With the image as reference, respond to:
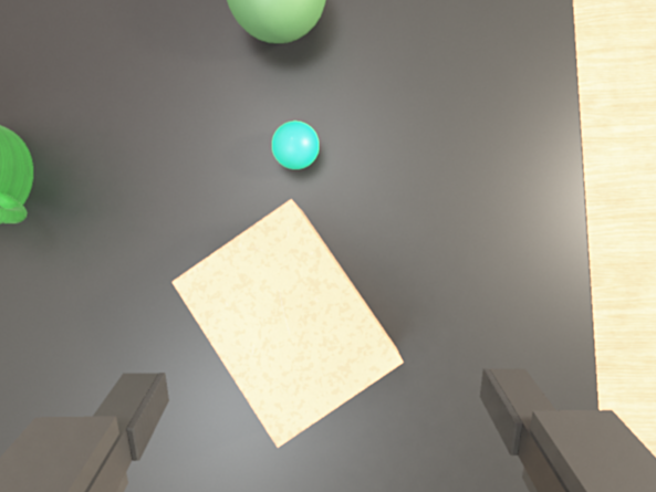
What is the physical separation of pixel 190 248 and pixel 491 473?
0.890 ft

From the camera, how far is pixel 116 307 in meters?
0.345

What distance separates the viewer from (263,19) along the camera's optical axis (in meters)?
0.298

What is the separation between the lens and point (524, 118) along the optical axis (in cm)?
33.2

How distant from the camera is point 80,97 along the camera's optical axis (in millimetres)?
358

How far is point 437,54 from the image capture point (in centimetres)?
34.0

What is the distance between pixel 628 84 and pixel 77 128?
3.496 ft

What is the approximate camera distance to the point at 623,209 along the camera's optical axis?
3.110 feet

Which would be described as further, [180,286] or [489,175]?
[489,175]

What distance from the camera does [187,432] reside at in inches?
13.17

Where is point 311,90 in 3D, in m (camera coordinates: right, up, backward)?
(-0.013, 0.119, -0.345)

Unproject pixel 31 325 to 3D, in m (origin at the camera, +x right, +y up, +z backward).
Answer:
(-0.230, -0.062, -0.349)

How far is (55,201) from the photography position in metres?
0.354

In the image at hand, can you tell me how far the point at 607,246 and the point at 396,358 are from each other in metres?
0.868

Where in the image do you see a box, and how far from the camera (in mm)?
(287, 322), 277 mm

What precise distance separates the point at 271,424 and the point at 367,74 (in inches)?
10.09

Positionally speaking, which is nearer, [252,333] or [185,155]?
[252,333]

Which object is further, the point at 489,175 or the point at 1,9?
the point at 1,9

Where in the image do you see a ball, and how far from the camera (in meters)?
(294, 145), 0.309 meters
